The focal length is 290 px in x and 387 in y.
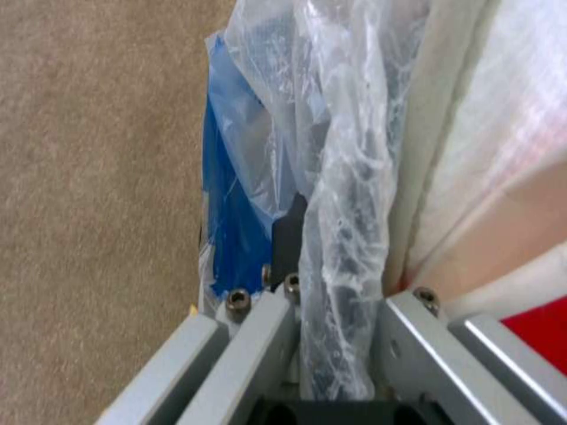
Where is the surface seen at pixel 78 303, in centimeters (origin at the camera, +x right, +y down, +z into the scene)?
(-24.8, 8.1, 34.8)

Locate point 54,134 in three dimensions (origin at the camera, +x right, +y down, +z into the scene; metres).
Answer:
(-0.299, -0.078, 0.373)

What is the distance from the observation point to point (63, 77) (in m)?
0.389

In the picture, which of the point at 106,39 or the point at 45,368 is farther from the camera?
the point at 106,39

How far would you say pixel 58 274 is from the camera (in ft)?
1.139

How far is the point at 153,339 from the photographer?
0.365 metres

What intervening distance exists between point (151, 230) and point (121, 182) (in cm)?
6.3

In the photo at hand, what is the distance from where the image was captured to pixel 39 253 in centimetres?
34.5

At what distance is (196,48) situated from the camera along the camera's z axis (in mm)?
457

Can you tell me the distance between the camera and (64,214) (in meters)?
0.360

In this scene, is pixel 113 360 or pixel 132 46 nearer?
pixel 113 360

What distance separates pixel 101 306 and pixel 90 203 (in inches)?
3.94

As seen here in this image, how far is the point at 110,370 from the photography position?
13.60 inches

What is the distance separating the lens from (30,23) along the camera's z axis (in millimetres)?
389

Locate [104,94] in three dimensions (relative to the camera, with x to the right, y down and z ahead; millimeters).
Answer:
(-249, -126, 401)

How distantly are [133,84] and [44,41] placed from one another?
118 millimetres

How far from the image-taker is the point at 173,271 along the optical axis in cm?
38.7

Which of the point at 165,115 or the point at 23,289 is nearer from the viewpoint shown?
the point at 23,289

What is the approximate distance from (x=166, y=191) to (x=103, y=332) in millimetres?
154

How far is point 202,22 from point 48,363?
41.6cm

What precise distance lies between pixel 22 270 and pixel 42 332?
0.061 meters
